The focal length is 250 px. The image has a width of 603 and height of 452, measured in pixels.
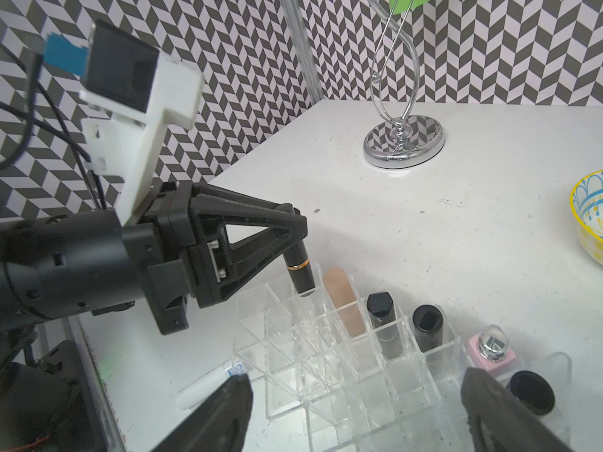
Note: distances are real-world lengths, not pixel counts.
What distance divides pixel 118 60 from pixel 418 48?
55.8 cm

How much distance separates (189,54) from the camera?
575 mm

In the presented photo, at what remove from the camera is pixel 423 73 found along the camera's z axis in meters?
0.523

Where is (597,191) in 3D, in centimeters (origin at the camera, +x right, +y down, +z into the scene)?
(28.7, -3.3, 20.4)

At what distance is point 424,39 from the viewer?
486 millimetres

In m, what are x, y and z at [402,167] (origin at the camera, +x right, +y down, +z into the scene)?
(0.173, -0.091, 0.407)

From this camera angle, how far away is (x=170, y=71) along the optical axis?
15.0 cm

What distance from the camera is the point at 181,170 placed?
2.028 feet

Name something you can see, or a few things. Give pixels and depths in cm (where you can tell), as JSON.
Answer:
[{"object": "black lipstick", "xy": [300, 274], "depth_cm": 22.3}, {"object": "organizer", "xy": [351, 396]}]

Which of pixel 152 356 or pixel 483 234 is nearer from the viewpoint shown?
pixel 483 234

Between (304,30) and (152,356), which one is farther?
(304,30)

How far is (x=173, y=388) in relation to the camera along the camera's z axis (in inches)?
10.92

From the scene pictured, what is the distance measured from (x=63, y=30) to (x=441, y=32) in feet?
2.055

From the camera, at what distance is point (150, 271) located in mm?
149

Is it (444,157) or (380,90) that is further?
(380,90)

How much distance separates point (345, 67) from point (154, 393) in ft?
2.364

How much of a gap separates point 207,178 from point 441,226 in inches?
21.60

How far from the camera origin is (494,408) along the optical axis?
61mm
